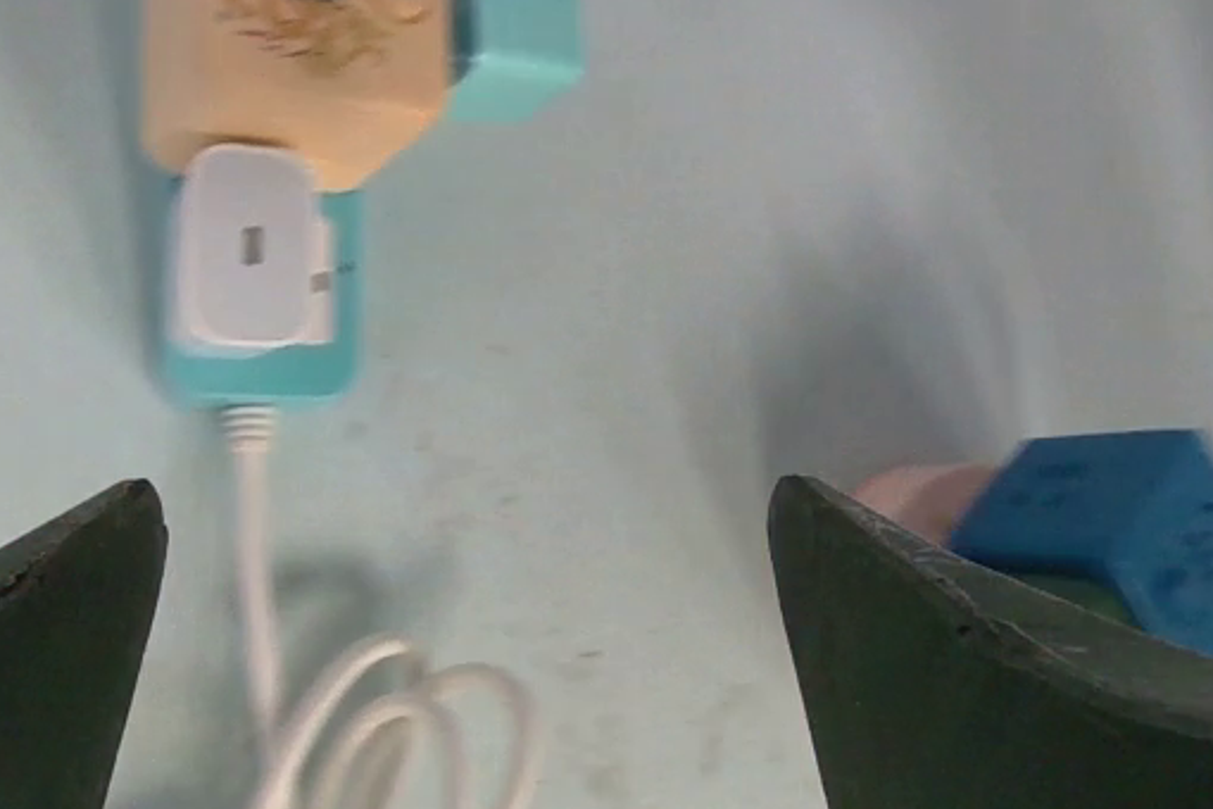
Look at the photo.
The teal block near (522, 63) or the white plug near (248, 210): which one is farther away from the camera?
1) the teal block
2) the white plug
1) the teal block

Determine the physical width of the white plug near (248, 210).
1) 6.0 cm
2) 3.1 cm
2) 3.1 cm

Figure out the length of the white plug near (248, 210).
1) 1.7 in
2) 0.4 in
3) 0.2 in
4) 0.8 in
1) 1.7 in

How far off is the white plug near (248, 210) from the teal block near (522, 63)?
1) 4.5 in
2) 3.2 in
2) 3.2 in

